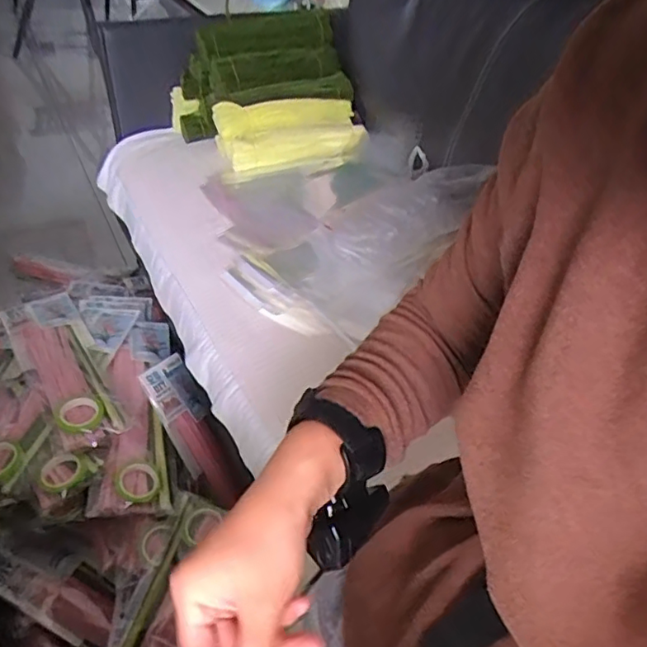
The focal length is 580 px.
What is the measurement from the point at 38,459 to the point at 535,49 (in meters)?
1.086

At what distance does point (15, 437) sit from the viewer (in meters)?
0.816

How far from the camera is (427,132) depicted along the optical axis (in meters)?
1.178

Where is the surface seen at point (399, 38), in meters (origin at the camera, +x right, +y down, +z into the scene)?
(0.163, -0.616, 1.252)

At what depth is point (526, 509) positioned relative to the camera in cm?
26.6

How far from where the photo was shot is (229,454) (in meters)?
0.867

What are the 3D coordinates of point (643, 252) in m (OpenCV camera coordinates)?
(0.134, -0.030, 0.244)

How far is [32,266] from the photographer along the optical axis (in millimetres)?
1494

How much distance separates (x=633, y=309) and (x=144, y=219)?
104.3 centimetres

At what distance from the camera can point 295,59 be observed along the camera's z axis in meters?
1.336

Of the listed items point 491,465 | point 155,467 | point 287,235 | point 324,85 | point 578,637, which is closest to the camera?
point 578,637

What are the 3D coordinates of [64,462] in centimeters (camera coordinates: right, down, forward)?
(-34.8, 18.7, 77.9)

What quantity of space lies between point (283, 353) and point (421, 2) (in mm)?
875

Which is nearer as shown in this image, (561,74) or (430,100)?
(561,74)

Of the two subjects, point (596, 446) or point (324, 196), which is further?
point (324, 196)

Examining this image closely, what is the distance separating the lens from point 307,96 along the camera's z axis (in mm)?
1335

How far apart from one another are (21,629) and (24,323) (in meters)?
0.454

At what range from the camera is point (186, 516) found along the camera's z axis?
2.517ft

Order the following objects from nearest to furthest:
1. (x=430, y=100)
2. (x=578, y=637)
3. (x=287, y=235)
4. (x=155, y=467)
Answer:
(x=578, y=637) < (x=155, y=467) < (x=287, y=235) < (x=430, y=100)

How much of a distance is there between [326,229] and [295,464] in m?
0.602

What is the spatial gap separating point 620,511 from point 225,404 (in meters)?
0.582

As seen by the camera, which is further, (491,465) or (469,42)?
(469,42)

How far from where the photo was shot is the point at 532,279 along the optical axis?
28.4 centimetres
